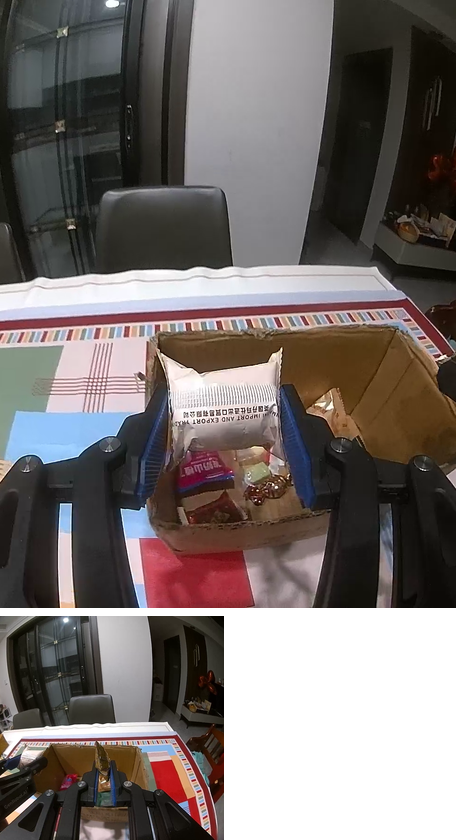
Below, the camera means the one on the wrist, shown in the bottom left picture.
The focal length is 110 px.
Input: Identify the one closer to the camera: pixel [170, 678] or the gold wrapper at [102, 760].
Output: gold wrapper at [102, 760]
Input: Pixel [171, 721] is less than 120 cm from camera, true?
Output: Nope.
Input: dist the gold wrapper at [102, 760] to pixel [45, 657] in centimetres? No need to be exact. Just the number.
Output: 166
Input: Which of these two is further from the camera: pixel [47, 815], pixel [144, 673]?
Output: pixel [144, 673]
